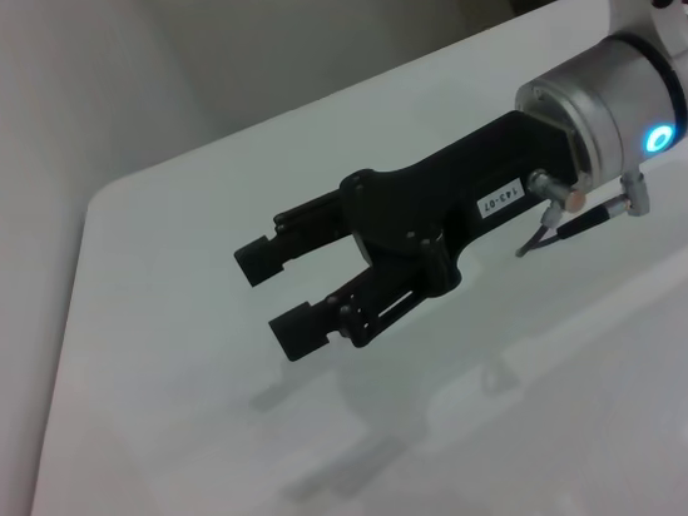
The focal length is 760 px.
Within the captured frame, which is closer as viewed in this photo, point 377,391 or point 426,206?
point 426,206

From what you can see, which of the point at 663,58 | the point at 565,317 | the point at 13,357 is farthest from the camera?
the point at 13,357

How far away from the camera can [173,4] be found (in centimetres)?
81.1

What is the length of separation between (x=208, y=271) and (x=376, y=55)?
54.1 centimetres

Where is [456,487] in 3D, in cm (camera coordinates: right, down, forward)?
(5.0, 10.2, 34.1)

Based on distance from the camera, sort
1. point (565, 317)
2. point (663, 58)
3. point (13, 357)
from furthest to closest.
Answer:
point (13, 357) → point (565, 317) → point (663, 58)

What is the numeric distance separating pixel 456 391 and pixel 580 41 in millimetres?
268

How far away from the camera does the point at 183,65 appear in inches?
33.79

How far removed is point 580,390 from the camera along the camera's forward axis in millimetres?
352

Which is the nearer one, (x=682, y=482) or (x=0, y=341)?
(x=682, y=482)

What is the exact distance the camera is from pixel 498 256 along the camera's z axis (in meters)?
0.415

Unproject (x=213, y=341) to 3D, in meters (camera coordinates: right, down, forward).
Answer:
(-0.076, 0.048, 0.442)

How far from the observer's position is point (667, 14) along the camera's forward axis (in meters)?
0.292

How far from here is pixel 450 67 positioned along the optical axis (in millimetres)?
532

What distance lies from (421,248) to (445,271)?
0.013 meters

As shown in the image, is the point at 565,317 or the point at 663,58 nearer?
the point at 663,58

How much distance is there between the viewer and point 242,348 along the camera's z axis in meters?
0.430

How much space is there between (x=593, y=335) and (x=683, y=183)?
103 mm

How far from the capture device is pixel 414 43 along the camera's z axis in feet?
3.105

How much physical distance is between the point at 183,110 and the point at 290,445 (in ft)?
1.884

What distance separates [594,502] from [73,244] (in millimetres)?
408

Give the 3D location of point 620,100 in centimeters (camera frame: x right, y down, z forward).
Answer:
(10.5, -6.0, 29.7)

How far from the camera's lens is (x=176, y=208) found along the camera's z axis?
0.534 m
